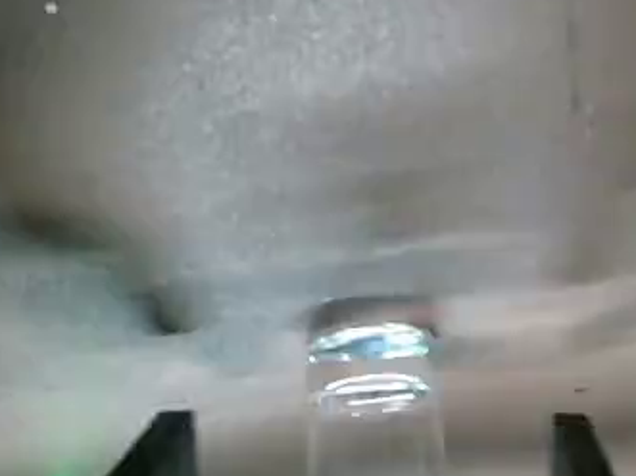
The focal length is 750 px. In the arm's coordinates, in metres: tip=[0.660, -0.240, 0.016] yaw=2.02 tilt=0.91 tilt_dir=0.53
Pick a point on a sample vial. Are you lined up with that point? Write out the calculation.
Sample vial: at (369, 384)
Where the gripper would land if it went straight down: (371, 358)
Offset right in the image ≈ 0.001 m
Offset up in the image ≈ 0.015 m, ignoring height (the point only appears below the landing spot because of the viewpoint)
Image right, in the arm's axes = (cos(yaw), sin(yaw)) = (cos(2.02), sin(2.02)) = (-0.434, 0.901)
Image up, in the arm's axes = (-sin(yaw), cos(yaw)) = (-0.901, -0.434)
Move = offset right × image right + offset up × image up = 0.001 × (-0.434, 0.901) + 0.015 × (-0.901, -0.434) = (-0.014, -0.006) m
Goal = tip + move = (0.660, -0.240) + (-0.014, -0.006) = (0.646, -0.246) m
Length of the move = √((-0.014)² + (-0.006)²) = 0.015 m
Lined up (within 0.02 m)? 0.015 < 0.02, so yes
